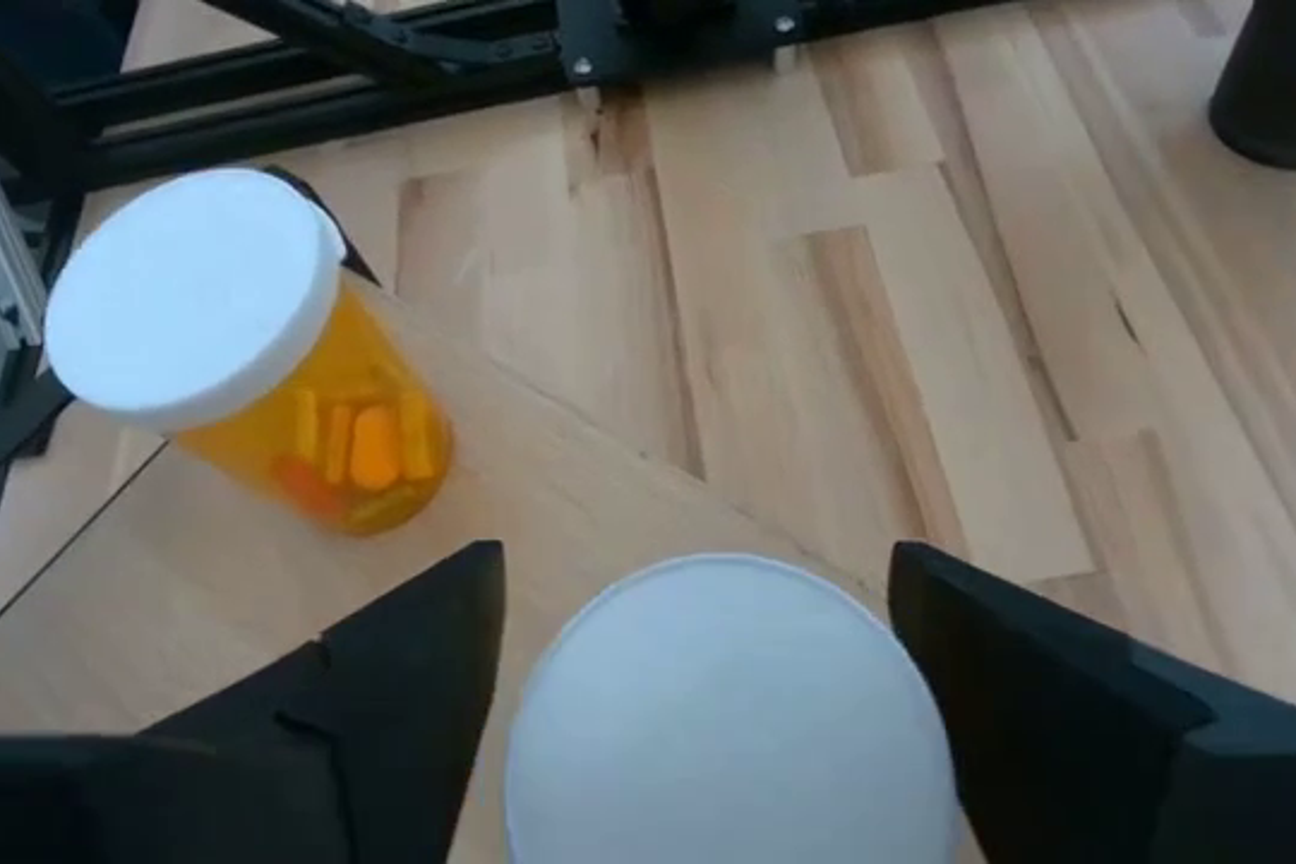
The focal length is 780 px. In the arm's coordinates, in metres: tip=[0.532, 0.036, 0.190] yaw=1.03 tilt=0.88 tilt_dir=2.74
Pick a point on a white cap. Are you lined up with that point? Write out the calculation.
White cap: pixel (716, 704)
Spot straight below the gripper: (752, 749)
Error right in the image ~ 0.002 m
Error up in the image ~ -0.022 m, after correcting for the viewing angle (in raw pixels, the point is above the landing spot)
Image right, in the arm's axes = (cos(yaw), sin(yaw)) = (cos(1.03), sin(1.03)) = (0.515, 0.857)
Image up, in the arm's axes = (-sin(yaw), cos(yaw)) = (-0.857, 0.515)
Move = error right * image right + error up * image up = 0.002 * (0.515, 0.857) + (-0.022) * (-0.857, 0.515) = (0.020, -0.010) m
Target = tip + move = (0.532, 0.036) + (0.020, -0.010) = (0.552, 0.026) m
Distance to move = sqrt(0.020**2 + (-0.010)**2) = 0.022 m
Lined up (within 0.02 m)? 0.022 >= 0.02, so no
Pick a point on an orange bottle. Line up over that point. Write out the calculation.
Orange bottle: pixel (253, 337)
Spot straight below the gripper: (752, 749)
Error right in the image ~ -0.062 m
Error up in the image ~ 0.030 m
Image right, in the arm's axes = (cos(yaw), sin(yaw)) = (cos(1.03), sin(1.03)) = (0.515, 0.857)
Image up, in the arm's axes = (-sin(yaw), cos(yaw)) = (-0.857, 0.515)
Move = error right * image right + error up * image up = -0.062 * (0.515, 0.857) + 0.030 * (-0.857, 0.515) = (-0.058, -0.038) m
Target = tip + move = (0.532, 0.036) + (-0.058, -0.038) = (0.474, -0.002) m
Distance to move = sqrt((-0.058)**2 + (-0.038)**2) = 0.069 m
Lined up already (within 0.02 m)? 0.069 >= 0.02, so no
